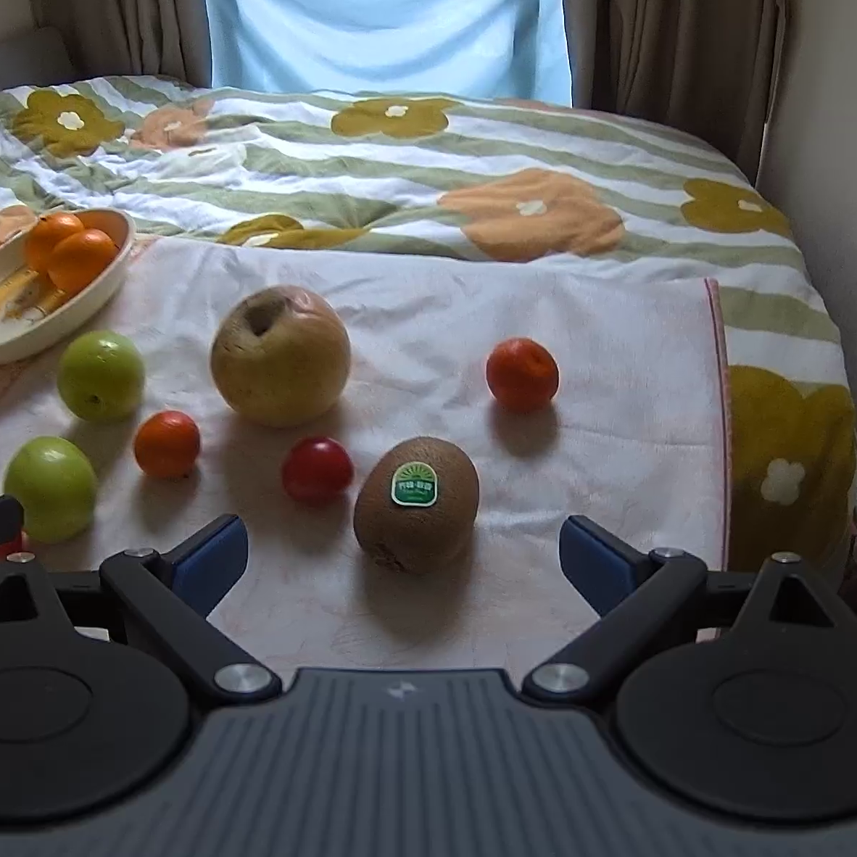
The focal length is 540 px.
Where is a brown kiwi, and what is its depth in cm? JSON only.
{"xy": [416, 503], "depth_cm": 21.1}
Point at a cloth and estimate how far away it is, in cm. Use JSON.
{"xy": [538, 309], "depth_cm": 34.0}
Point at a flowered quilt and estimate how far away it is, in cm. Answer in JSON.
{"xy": [393, 166], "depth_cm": 90.7}
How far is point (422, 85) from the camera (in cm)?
141.1
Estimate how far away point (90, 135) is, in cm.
110.4
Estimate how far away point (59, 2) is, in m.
1.159
